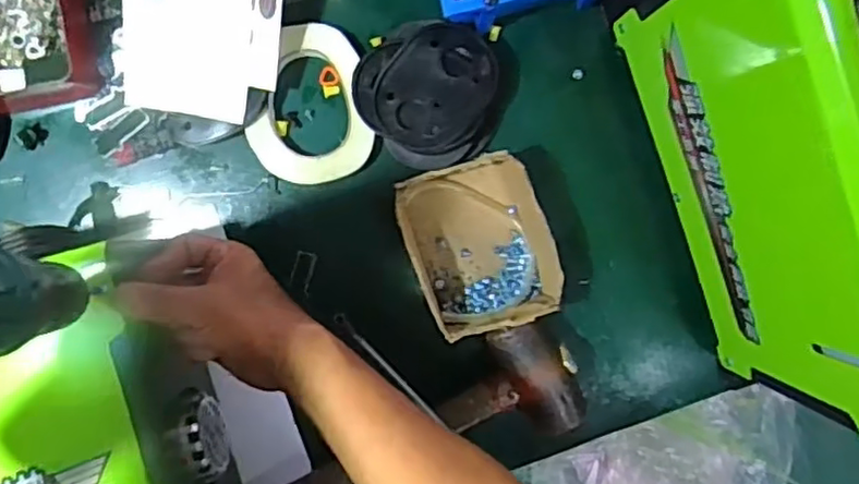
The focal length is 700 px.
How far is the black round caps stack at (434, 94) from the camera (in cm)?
56.6
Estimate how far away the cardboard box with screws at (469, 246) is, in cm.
56.9
